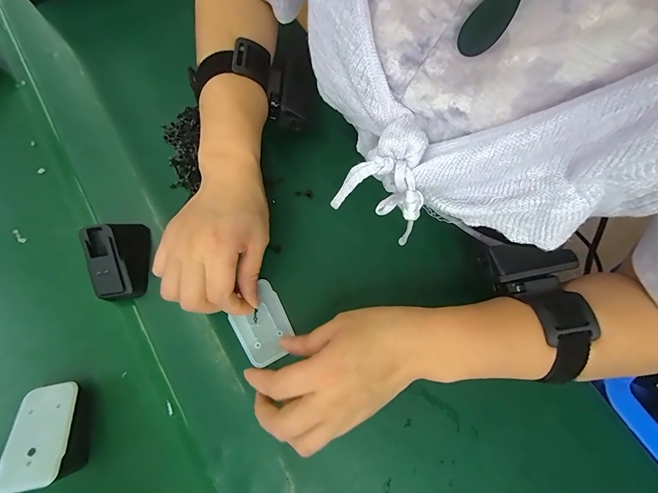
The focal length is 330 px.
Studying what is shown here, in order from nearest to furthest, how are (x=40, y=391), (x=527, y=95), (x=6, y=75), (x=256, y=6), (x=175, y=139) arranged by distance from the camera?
(x=527, y=95), (x=40, y=391), (x=256, y=6), (x=175, y=139), (x=6, y=75)

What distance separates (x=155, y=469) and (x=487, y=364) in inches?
10.66

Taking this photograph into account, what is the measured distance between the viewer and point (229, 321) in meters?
0.289

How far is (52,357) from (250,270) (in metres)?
0.192

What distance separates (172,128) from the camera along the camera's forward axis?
348mm

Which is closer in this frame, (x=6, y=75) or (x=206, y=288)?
(x=206, y=288)

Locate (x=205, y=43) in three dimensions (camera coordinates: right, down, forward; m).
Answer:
(-0.110, -0.181, 0.296)

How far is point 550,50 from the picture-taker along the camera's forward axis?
0.139 m

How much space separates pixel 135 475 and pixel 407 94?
344 millimetres

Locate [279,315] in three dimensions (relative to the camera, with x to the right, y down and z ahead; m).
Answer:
(-0.044, 0.061, 0.292)

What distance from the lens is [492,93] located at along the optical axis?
0.163 metres

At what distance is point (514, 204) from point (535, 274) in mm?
98

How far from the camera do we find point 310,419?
0.219 m

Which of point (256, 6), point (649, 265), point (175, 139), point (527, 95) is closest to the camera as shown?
point (527, 95)

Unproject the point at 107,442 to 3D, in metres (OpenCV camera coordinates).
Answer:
(-0.181, 0.160, 0.271)

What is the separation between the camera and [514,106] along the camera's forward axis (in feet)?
0.521

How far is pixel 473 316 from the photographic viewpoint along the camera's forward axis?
0.760 ft

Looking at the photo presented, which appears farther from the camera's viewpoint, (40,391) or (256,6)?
(256,6)

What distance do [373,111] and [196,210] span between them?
0.492 feet

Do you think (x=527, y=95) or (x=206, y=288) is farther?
(x=206, y=288)

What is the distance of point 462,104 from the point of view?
172mm

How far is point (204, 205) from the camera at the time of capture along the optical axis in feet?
0.834

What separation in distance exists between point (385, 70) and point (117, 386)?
0.318 m
